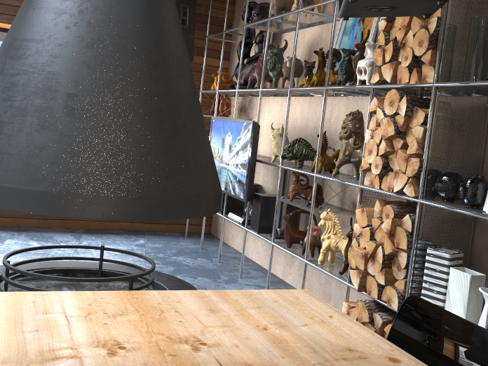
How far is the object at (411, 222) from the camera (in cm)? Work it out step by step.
Endpoints: (397, 225), (449, 225)
Real span ≈ 26.9 cm
Span in the image = 449 − 397 = 52 px
Focal length ≈ 620 px
Depth = focal length × real span ÷ span in the image = 620 × 26.9 ÷ 52 = 320.7 cm
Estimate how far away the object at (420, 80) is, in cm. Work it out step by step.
Endpoints: (397, 79), (437, 79)
Real span ≈ 21.8 cm
Span in the image = 437 − 397 = 40 px
Depth = focal length × real span ÷ span in the image = 620 × 21.8 ÷ 40 = 337.9 cm
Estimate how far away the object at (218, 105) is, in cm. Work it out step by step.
Endpoints: (218, 94), (212, 115)
Real span ≈ 22.8 cm
Span in the image = √((218 − 212)² + (115 − 94)²) = 22 px
Depth = focal length × real span ÷ span in the image = 620 × 22.8 ÷ 22 = 642.5 cm
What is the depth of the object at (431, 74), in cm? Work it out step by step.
Endpoints: (423, 65), (460, 86)
Real span ≈ 21.9 cm
Span in the image = √((460 − 423)² + (86 − 65)²) = 43 px
Depth = focal length × real span ÷ span in the image = 620 × 21.9 ÷ 43 = 315.8 cm
